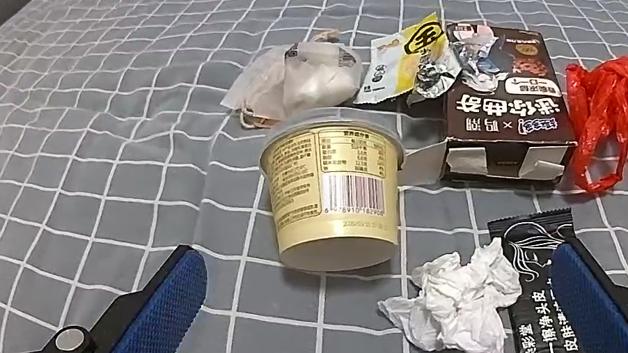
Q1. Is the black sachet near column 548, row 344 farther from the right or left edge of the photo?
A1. left

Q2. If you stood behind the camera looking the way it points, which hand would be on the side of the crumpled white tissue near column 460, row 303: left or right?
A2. right

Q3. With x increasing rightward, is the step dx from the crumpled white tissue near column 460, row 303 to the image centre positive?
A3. no

